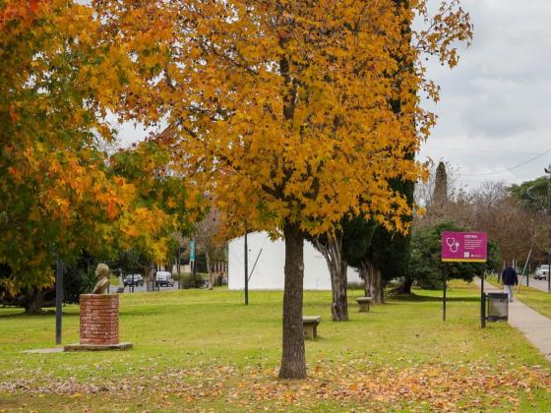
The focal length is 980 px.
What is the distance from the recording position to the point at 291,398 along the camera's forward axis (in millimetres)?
12524

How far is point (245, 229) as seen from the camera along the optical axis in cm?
1528

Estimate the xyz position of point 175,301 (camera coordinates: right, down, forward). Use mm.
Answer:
(-5249, 4994, 51215)

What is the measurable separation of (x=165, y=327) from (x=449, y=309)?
14014 mm

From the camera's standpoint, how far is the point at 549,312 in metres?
35.7

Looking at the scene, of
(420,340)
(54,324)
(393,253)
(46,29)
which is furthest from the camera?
(393,253)

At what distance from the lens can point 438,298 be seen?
5269cm

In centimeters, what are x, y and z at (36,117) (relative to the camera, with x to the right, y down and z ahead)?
(-288, -108, 1168)

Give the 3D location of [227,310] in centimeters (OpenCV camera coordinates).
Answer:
(-192, 418, 3927)

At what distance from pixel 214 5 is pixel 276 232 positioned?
12.0ft

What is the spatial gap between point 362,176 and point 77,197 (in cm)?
473

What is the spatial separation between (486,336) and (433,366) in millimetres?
7272

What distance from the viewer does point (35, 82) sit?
11.8m

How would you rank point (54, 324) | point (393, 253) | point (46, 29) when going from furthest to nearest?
point (393, 253)
point (54, 324)
point (46, 29)

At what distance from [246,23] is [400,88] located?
2.78 meters

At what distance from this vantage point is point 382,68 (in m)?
14.3

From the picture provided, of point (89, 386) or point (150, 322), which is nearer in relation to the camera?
point (89, 386)

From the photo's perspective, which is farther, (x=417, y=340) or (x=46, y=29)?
(x=417, y=340)

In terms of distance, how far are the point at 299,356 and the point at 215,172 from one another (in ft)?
10.1

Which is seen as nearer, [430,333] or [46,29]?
[46,29]

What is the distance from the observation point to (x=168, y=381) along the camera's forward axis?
1488cm

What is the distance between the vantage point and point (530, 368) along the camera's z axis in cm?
1593

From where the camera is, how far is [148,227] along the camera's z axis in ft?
37.0
